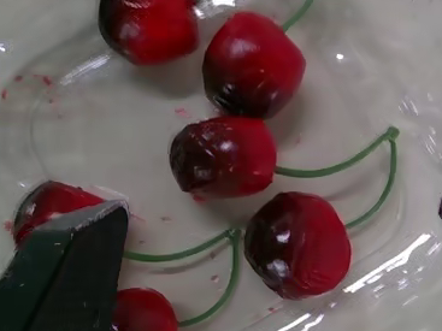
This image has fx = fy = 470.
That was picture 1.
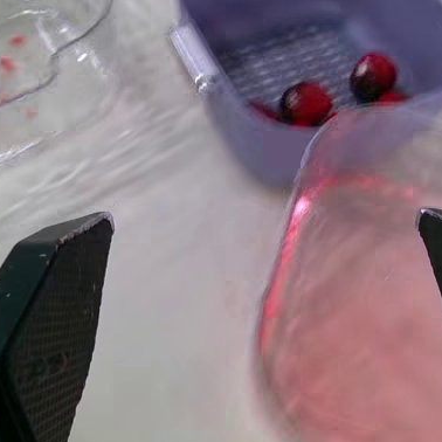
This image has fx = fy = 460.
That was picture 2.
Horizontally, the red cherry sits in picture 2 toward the right.
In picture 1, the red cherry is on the right.
